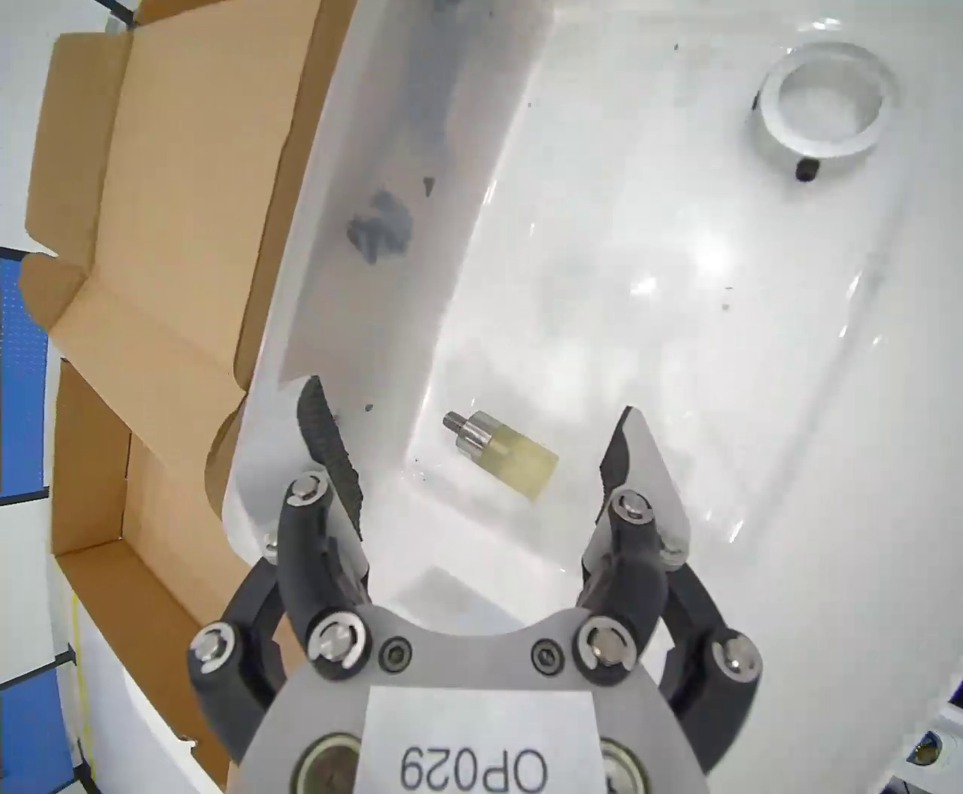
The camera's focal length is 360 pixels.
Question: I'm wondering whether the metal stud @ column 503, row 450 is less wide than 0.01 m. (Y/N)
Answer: N

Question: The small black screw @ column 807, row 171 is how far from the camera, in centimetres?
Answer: approx. 13.1 cm

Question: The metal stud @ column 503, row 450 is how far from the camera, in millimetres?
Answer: approx. 183 mm

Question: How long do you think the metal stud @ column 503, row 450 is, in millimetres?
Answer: approx. 64 mm

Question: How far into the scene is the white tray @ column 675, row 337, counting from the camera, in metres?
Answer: approx. 0.159 m

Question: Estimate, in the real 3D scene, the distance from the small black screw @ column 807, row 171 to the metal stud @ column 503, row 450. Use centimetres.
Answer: approx. 17.2 cm

